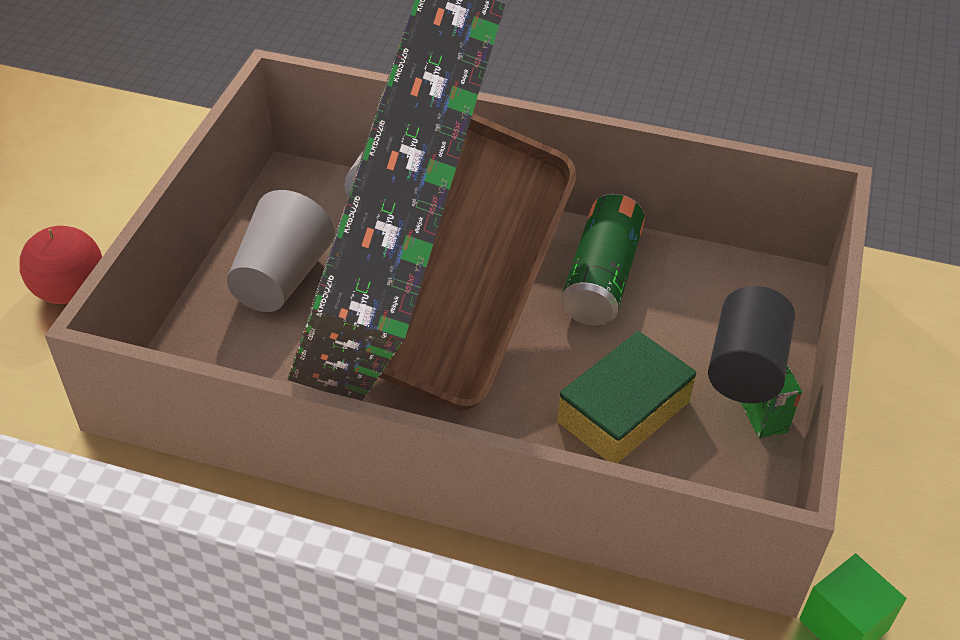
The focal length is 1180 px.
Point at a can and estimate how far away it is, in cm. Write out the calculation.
Pixel: (603, 260)
Edge pixels: (577, 250), (630, 268)
Size in the image = sqrt((630 - 577)^2 + (268 - 250)^2) = 56 px
True size: about 5.1 cm
Depth = focal length * true size / size in the image = 1180 * 5.1 / 56 = 107.5 cm
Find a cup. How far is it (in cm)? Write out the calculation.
Pixel: (279, 249)
Edge pixels: (252, 308), (307, 197)
Size in the image = sqrt((307 - 252)^2 + (308 - 197)^2) = 124 px
True size: about 11.3 cm
Depth = focal length * true size / size in the image = 1180 * 11.3 / 124 = 107.5 cm
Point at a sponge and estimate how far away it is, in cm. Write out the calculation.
Pixel: (625, 397)
Edge pixels: (577, 437), (673, 355)
Size in the image = sqrt((673 - 577)^2 + (437 - 355)^2) = 126 px
True size: about 10.9 cm
Depth = focal length * true size / size in the image = 1180 * 10.9 / 126 = 102.1 cm
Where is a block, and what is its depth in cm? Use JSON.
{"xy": [852, 603], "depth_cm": 84.9}
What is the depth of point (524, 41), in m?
2.756
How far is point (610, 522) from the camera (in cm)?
87.3
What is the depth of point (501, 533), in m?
0.926
